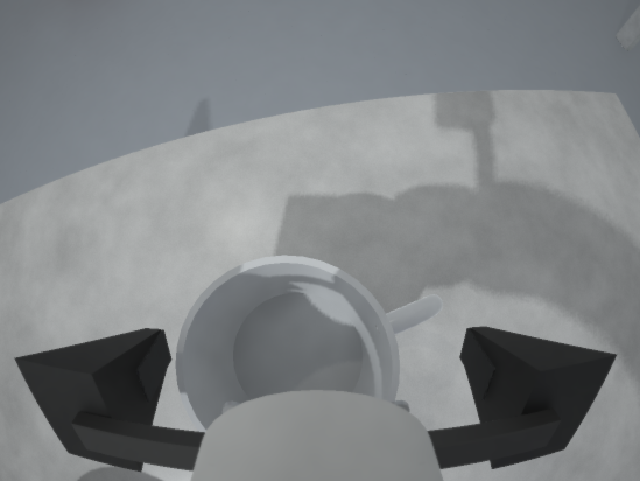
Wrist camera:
Depth of the mug @ column 289, row 336 from the viewer? -> 0.213 metres
dist the mug @ column 289, row 336 to the spot at pixel column 449, row 284? -> 0.113 metres
Please compare the spot at pixel column 335, row 270 and the spot at pixel column 251, row 302 and say which is nearer to the camera. -> the spot at pixel column 335, row 270
The spot at pixel column 69, row 89: more than 0.7 metres from the lens or not? (Y/N) -> Y
depth of the spot at pixel column 539, row 238 -> 0.237 metres
